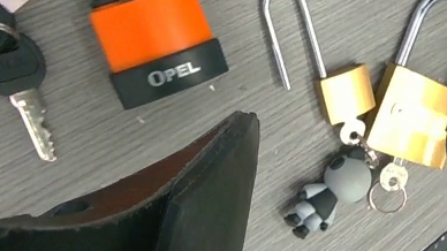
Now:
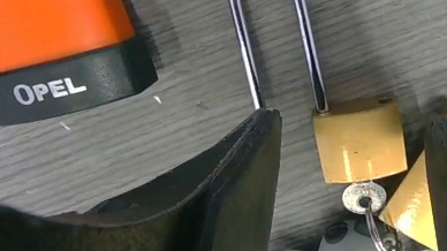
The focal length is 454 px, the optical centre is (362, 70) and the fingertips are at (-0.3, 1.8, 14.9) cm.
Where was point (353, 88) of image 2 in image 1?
[335, 62]
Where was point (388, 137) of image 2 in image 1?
[362, 87]
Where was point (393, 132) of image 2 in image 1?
[364, 83]
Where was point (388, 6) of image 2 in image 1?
[350, 8]
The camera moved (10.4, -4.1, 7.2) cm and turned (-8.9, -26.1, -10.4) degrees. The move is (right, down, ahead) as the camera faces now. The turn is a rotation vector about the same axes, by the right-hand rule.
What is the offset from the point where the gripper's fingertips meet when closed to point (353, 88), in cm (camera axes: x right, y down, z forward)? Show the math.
Same point in image 1: (335, 62)
Lens distortion: small
With the camera's turn undone = (335, 62) rotated by (8.9, 26.1, 10.4) degrees = (562, 1)
Disparity in x = 562 − 353 = 209 px
Pixels from centre = 562 − 362 = 200 px
Depth = (focal length × move right − pixels from centre × move ahead) / disparity = (454 × 10.4 − 200 × 7.2) / 209 = (4721.6 − 1440) / 209 = 3281.6 / 209 = 15.7 cm
Right of the camera = (x − centre x) × depth / focal length = (353 − 362) × 15.7 / 454 = -0.3 cm
Down from the camera = (y − centre y) × depth / focal length = (88 − 70) × 15.7 / 454 = 0.6 cm
From the fingertips = (right, down, depth) − fingertips = (-0.3, 0.6, 15.7) − (-0.3, 1.8, 14.9) = (0.0, -1.2, 0.8) cm
Would the fingertips close on that exact spot? maybe
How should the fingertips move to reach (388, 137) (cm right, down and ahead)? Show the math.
Same point in image 1: (362, 87)
Lens distortion: small
With the camera's turn undone = (362, 87) rotated by (8.9, 26.1, 10.4) degrees = (588, 34)
Disparity in x = 588 − 388 = 200 px
Pixels from centre = 588 − 362 = 226 px
Depth = (focal length × move right − pixels from centre × move ahead) / disparity = (454 × 10.4 − 226 × 7.2) / 200 = (4721.6 − 1627.2) / 200 = 3094.4 / 200 = 15.5 cm
Right of the camera = (x − centre x) × depth / focal length = (388 − 362) × 15.5 / 454 = 0.9 cm
Down from the camera = (y − centre y) × depth / focal length = (137 − 70) × 15.5 / 454 = 2.3 cm
From the fingertips = (right, down, depth) − fingertips = (0.9, 2.3, 15.5) − (-0.3, 1.8, 14.9) = (1.2, 0.5, 0.6) cm
Would the fingertips close on that exact spot? yes
